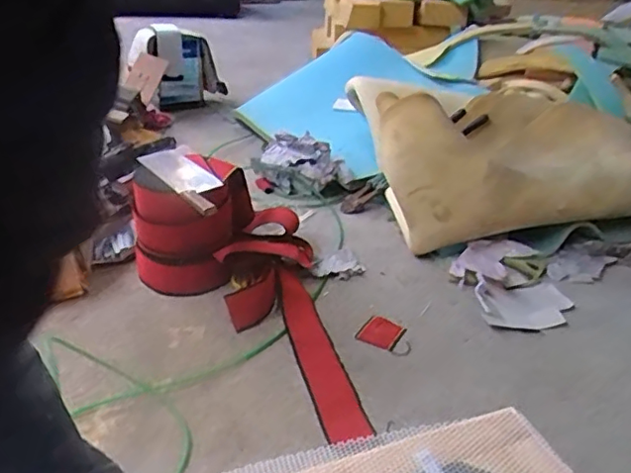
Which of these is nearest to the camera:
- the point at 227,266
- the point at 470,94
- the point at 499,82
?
the point at 227,266

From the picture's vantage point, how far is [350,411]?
114.9cm

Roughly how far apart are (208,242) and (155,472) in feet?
2.053

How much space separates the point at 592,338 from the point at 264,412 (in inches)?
28.47

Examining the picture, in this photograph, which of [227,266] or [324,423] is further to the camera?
[227,266]

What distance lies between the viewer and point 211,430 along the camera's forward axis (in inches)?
45.37

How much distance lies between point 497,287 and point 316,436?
0.623 m

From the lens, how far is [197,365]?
4.293ft

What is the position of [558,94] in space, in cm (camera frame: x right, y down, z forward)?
(85.5, -50.1, 206.9)

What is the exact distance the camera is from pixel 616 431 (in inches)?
42.22

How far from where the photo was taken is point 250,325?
1.387 meters

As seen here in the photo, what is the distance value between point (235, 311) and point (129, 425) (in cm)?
37.8

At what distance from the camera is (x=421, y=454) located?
2.431 feet

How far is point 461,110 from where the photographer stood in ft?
6.729

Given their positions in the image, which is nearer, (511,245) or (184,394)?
(184,394)

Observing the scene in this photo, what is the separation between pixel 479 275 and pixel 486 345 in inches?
8.73

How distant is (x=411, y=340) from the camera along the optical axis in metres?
1.346

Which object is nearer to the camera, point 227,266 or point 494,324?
point 494,324

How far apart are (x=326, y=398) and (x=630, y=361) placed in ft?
2.047

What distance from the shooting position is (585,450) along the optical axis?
3.467 feet

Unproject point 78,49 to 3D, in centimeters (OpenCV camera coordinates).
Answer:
(-12.1, -9.5, 30.0)

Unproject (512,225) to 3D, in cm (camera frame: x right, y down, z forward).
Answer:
(47.8, -2.8, 142.4)

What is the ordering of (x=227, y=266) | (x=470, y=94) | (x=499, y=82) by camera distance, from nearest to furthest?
(x=227, y=266) < (x=470, y=94) < (x=499, y=82)
